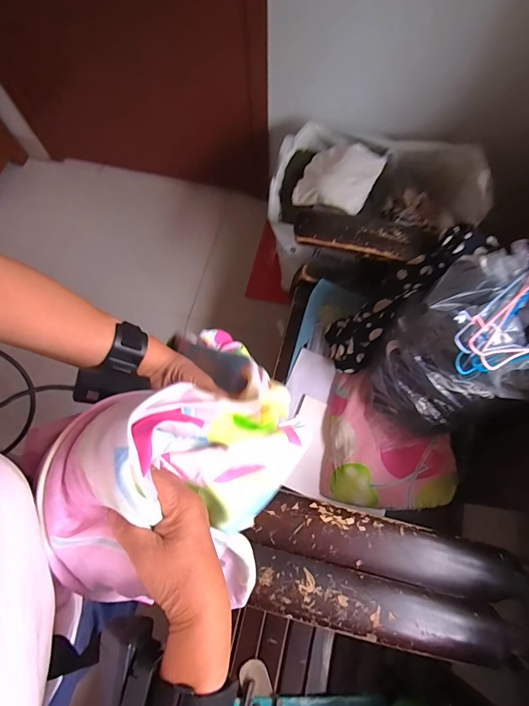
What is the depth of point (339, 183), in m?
0.948
